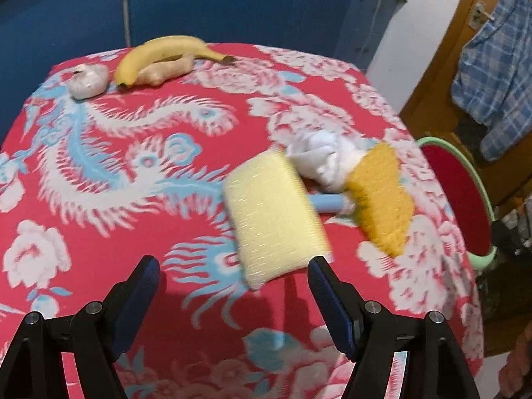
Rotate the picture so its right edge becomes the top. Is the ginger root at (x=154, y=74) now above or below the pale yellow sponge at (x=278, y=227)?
below
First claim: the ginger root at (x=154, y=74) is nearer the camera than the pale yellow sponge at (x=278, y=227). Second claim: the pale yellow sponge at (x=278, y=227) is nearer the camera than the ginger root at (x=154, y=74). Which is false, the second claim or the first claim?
the first claim
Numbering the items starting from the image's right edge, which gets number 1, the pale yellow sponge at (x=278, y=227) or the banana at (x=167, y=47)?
the pale yellow sponge
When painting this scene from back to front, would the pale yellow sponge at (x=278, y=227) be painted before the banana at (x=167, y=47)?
no
